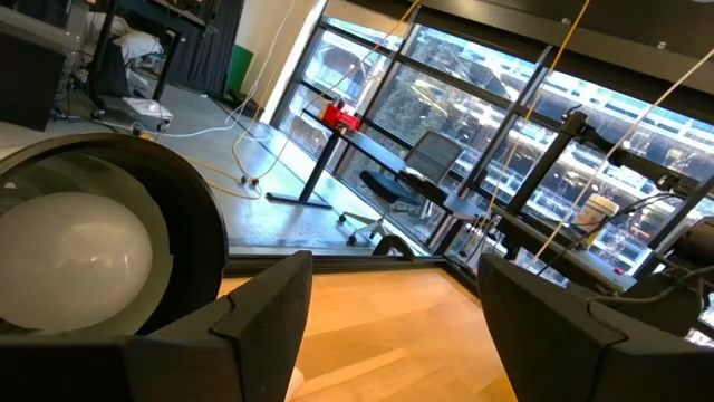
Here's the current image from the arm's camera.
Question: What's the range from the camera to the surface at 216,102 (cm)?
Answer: 494

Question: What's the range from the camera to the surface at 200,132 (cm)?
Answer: 353

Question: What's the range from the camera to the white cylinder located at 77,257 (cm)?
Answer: 14

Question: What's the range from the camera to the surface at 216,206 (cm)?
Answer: 18

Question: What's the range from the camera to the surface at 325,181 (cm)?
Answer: 412

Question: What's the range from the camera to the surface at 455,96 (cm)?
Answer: 371

